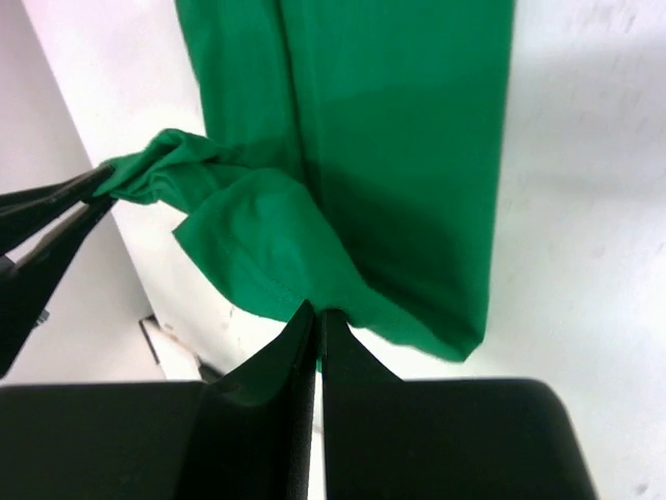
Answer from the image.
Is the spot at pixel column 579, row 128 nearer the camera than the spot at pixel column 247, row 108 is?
yes
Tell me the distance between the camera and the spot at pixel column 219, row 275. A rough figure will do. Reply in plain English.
The distance between the lens and the spot at pixel column 219, row 275 is 0.20m.
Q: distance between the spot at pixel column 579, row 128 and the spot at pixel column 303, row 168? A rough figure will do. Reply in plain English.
The distance from the spot at pixel column 579, row 128 to the spot at pixel column 303, row 168 is 0.15m.
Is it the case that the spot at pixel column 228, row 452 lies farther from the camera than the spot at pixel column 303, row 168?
no
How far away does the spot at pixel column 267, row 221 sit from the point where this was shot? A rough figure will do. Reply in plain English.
The camera's distance to the spot at pixel column 267, row 221 comes out to 0.19m.
